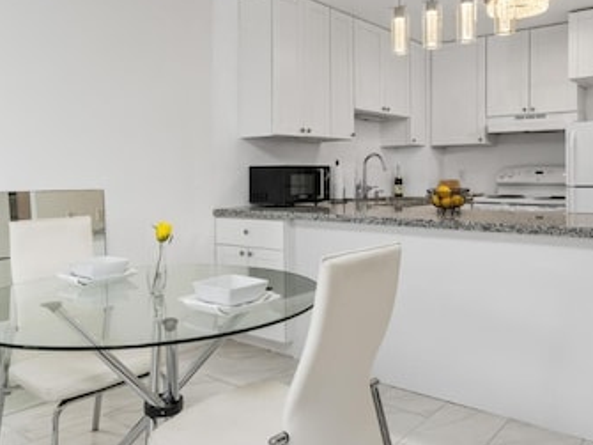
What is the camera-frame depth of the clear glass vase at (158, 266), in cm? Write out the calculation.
Edge pixels: (164, 242), (156, 297)
Physical size parallel to the image plane ≈ 21.7 cm
Size in pixels = √((164 - 156)² + (297 - 242)²) = 56 px
Focal length ≈ 550 px
Distance from the camera = focal length × physical size / size in pixels = 550 × 21.7 / 56 = 213.1 cm
